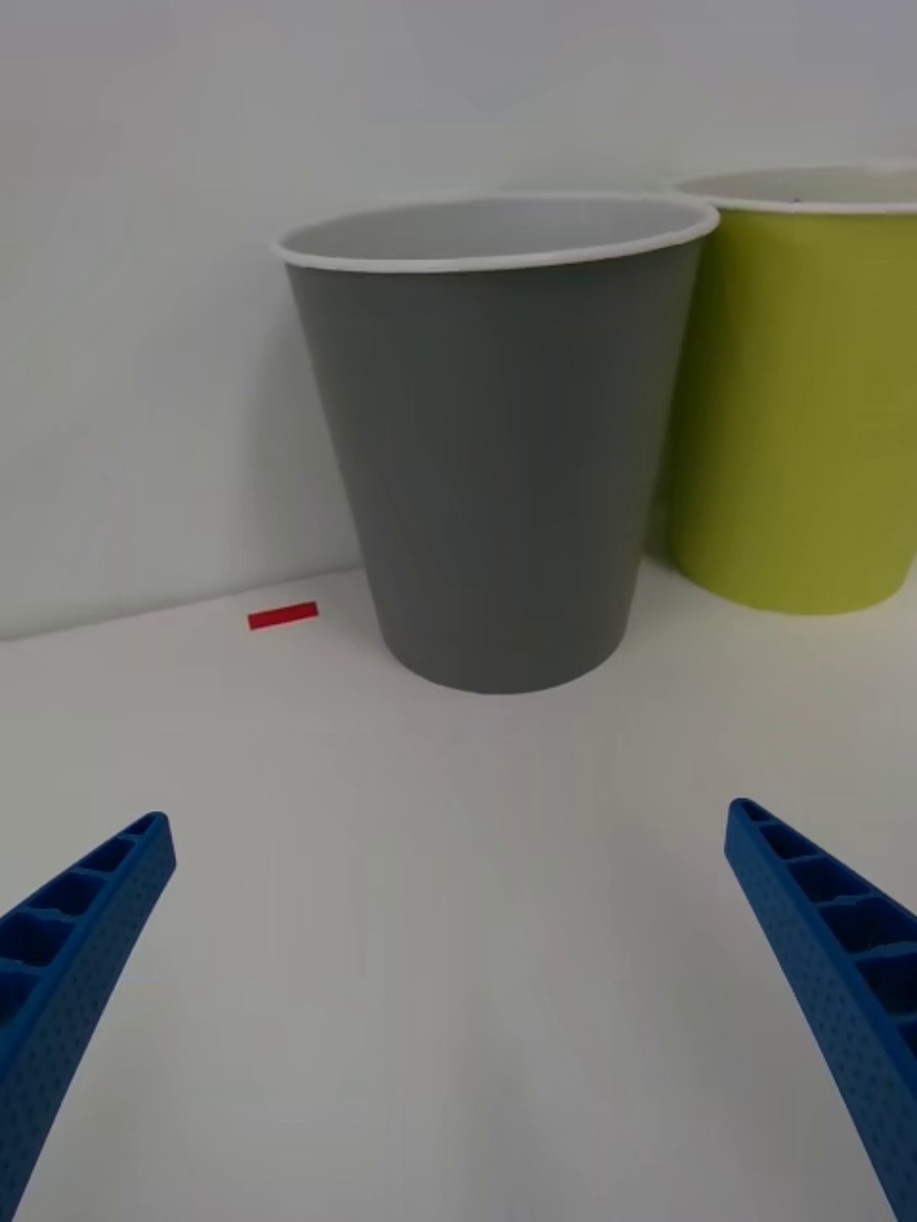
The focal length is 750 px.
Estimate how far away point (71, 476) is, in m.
0.455
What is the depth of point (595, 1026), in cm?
26.4
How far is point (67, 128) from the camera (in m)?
0.373
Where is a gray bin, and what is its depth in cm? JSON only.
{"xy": [497, 422], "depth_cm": 31.5}
